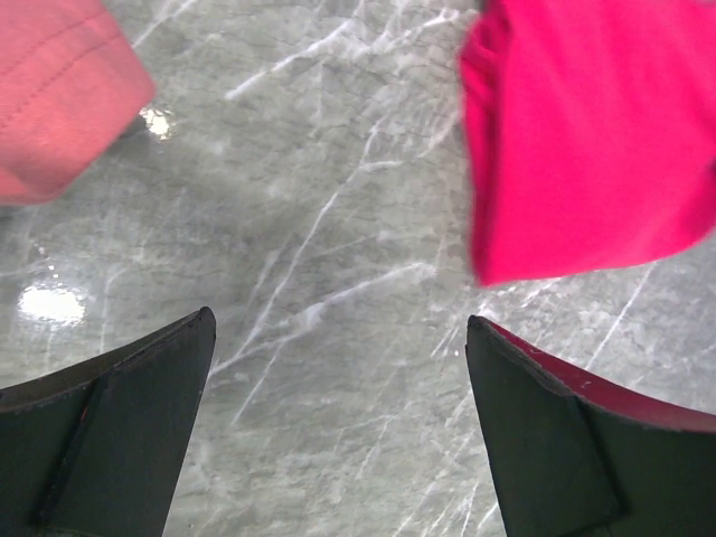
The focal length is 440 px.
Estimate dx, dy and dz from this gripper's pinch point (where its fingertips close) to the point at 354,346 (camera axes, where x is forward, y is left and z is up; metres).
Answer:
(0.138, -0.004, -0.031)

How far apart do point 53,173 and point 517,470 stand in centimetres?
12.8

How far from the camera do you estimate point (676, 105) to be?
328 mm

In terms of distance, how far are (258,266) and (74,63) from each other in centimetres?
15.7

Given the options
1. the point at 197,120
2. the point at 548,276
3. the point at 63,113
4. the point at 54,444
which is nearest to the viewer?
the point at 54,444

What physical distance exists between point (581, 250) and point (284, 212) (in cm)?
22.0

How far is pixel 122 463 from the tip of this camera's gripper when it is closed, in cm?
7.6

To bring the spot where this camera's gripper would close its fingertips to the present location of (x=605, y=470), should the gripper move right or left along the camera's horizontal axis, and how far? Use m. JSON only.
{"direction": "right", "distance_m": 0.044}

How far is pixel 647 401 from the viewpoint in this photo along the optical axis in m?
0.079

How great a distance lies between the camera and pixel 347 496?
31.1 centimetres

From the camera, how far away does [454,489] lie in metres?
0.357

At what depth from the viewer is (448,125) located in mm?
282

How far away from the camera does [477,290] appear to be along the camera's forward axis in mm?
322

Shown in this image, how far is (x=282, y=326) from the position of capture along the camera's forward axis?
0.263 metres

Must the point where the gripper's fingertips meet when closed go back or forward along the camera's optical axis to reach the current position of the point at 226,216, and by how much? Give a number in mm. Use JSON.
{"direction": "forward", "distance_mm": 87}

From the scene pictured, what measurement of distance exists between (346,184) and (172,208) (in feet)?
0.321

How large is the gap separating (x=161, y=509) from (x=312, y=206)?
17.6 centimetres

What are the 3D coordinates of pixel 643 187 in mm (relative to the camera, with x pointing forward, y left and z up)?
(330, -219, 64)

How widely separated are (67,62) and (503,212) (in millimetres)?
254

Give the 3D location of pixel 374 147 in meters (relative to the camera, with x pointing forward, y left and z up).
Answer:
(0.264, -0.011, 0.075)

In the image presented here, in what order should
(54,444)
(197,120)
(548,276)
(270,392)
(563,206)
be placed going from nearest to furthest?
(54,444) → (197,120) → (270,392) → (563,206) → (548,276)

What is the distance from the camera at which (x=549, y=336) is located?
36.6 centimetres

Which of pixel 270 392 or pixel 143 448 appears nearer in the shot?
pixel 143 448

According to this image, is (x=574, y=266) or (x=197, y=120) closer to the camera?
(x=197, y=120)

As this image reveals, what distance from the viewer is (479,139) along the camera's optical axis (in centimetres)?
28.7

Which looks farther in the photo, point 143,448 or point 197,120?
point 197,120

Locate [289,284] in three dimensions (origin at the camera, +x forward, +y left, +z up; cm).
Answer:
(25.9, 4.0, -0.8)
